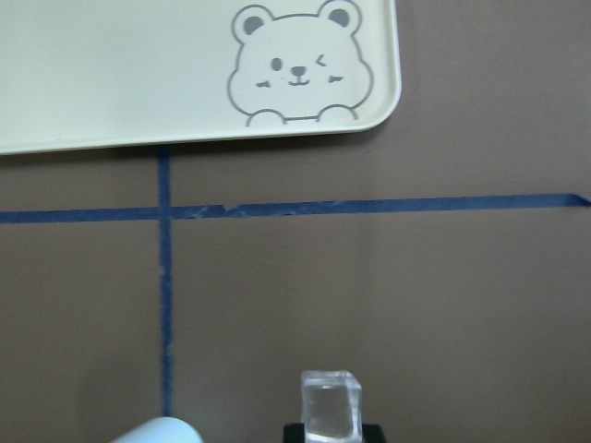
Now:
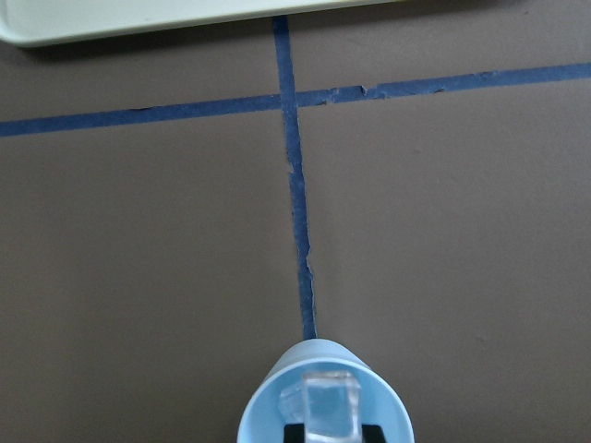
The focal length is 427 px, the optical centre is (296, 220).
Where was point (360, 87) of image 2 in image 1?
[223, 206]
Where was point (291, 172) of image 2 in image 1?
[162, 273]
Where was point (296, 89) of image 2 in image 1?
[171, 205]
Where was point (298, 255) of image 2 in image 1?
[162, 344]
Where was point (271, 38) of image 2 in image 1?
[155, 161]
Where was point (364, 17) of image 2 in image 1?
[231, 148]
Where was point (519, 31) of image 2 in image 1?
[361, 167]
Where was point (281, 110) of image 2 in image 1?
[158, 220]
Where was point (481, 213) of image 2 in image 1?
[315, 321]
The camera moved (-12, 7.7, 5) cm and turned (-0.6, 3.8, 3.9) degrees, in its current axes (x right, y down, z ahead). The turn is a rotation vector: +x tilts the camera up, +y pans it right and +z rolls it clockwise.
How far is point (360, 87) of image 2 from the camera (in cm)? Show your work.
Same point in image 1: (223, 206)
Lens distortion: small
Without the rotation = (223, 206) rotated by (0.6, -3.8, -3.9) degrees = (193, 207)
Disparity in x = 193 - 360 = -167 px
Pixels from centre = 193 - 296 = -103 px
Depth = (focal length * move right - pixels from centre * move ahead) / disparity = (427 * (-12) - (-103) * 5) / (-167) = (-5124 - (-515)) / (-167) = -4609 / (-167) = 27.6 cm
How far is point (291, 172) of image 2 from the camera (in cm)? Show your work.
Same point in image 1: (162, 273)
Lens distortion: small
Without the rotation = (162, 273) rotated by (0.6, -3.8, -3.9) degrees = (134, 280)
Disparity in x = 134 - 291 = -157 px
Pixels from centre = 134 - 296 = -162 px
Depth = (focal length * move right - pixels from centre * move ahead) / disparity = (427 * (-12) - (-162) * 5) / (-157) = (-5124 - (-810)) / (-157) = -4314 / (-157) = 27.5 cm
